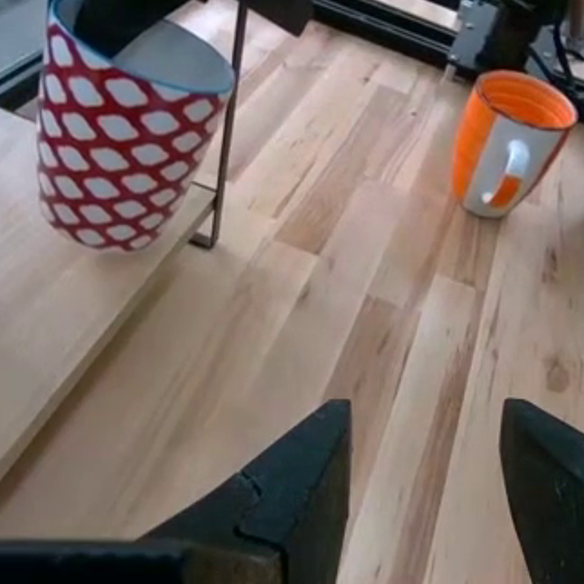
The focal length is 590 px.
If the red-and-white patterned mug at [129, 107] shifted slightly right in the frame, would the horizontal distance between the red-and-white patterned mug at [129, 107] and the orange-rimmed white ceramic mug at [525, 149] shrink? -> yes
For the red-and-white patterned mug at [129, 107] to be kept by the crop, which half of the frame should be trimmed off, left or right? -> right
